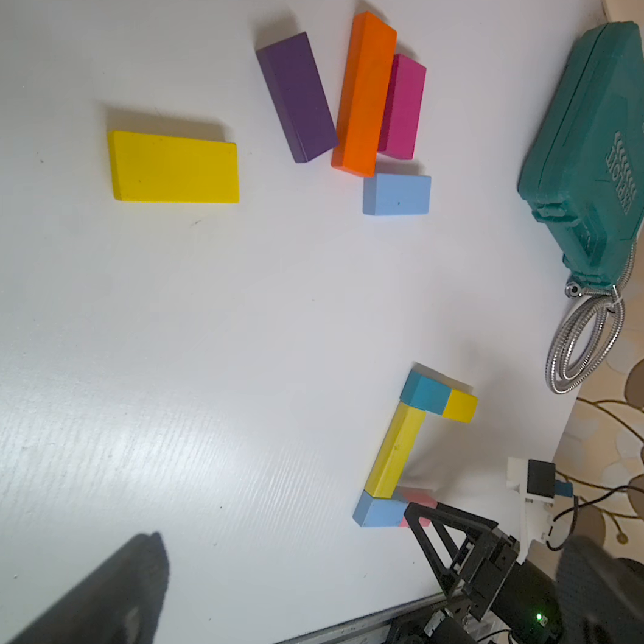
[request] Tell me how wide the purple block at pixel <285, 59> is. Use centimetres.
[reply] 3.1cm
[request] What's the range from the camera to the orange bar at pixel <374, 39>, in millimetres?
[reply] 261mm
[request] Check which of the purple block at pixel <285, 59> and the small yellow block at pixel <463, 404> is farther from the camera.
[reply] The small yellow block
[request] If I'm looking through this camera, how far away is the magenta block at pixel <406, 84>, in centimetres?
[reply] 28.6cm
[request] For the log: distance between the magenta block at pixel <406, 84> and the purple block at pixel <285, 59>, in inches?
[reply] 3.7in
